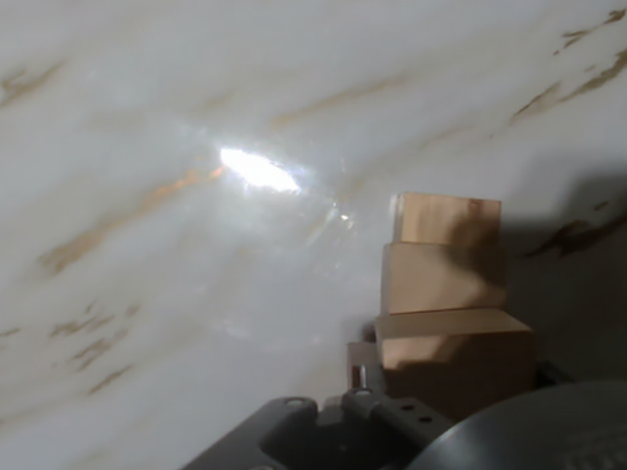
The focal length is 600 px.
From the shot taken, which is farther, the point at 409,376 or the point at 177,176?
the point at 177,176

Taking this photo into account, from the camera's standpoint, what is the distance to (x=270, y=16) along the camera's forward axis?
1.126 ft

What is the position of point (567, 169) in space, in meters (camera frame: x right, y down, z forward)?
(0.147, -0.038, 0.339)

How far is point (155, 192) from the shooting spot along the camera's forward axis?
351 millimetres

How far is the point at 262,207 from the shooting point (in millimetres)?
349

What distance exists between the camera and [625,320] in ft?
1.120

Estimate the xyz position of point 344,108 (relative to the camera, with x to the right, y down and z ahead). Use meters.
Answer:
(0.018, -0.072, 0.344)

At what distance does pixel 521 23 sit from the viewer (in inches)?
13.23

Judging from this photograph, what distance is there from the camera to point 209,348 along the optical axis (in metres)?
0.354

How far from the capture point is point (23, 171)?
0.355 meters

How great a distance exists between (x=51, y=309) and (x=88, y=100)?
121 millimetres

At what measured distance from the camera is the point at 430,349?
0.589 ft

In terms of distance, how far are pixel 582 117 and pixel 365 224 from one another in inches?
5.46

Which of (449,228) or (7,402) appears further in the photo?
(7,402)

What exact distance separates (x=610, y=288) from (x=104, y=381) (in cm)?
29.8

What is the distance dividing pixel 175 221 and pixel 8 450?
16.5cm

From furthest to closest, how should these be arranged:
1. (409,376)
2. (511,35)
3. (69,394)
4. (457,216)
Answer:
(69,394), (511,35), (457,216), (409,376)

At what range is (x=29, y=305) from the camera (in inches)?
14.10

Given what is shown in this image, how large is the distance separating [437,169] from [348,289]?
0.086 m

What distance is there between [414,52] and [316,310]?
0.520 ft

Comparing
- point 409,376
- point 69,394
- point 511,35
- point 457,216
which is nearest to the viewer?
point 409,376

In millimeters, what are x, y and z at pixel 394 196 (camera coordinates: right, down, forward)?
(47, -22, 344)

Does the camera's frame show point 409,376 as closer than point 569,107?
Yes
